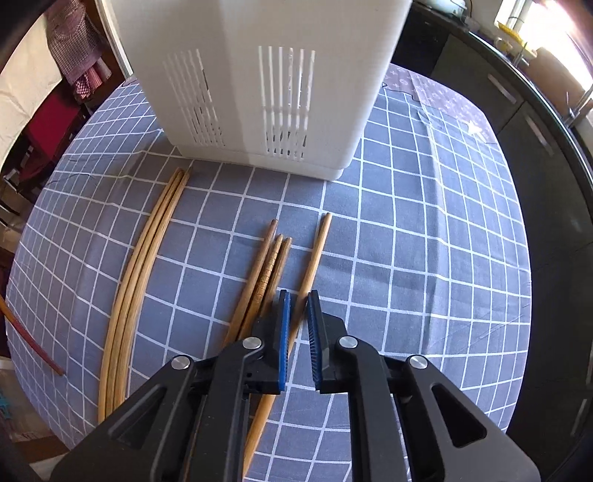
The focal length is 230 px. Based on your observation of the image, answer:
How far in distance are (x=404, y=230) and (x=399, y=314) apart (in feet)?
0.19

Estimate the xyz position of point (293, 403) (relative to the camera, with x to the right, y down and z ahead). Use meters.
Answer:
(-0.001, 0.090, 0.107)

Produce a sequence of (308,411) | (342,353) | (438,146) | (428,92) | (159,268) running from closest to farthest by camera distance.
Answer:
(342,353), (308,411), (159,268), (438,146), (428,92)

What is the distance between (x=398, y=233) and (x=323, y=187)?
0.197 feet

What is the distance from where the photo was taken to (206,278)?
0.421 feet

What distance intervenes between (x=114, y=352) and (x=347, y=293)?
0.16 m

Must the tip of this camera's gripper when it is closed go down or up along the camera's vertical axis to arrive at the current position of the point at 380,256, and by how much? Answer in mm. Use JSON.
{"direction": "up", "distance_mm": 29}

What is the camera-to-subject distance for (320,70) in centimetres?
7.4

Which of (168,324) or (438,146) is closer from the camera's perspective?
(168,324)

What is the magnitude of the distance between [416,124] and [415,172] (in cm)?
7.0

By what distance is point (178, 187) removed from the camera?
0.15m

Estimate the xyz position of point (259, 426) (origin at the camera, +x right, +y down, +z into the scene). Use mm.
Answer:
(-20, 103, 98)

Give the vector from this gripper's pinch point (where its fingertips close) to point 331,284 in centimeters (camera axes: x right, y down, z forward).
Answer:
(2.0, -1.3, 0.1)

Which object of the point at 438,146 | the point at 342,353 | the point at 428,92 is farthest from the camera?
the point at 428,92

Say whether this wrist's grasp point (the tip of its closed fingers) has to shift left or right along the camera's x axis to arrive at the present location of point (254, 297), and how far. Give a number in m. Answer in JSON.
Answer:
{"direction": "left", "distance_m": 0.023}

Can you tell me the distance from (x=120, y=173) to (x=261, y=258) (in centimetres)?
15.6

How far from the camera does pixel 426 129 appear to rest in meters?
0.18

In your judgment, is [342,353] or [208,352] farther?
[208,352]

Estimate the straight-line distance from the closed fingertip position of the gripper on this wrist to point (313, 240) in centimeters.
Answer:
4.2

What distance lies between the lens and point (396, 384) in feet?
0.21

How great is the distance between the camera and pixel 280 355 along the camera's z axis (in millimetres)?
77

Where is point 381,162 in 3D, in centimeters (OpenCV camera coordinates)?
(6.9, -6.5, 16.3)

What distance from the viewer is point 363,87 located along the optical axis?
0.08 metres

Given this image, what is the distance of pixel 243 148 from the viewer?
13.8cm

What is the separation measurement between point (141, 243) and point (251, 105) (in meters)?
0.11

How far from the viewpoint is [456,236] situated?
0.475 ft

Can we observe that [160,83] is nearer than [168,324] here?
Yes
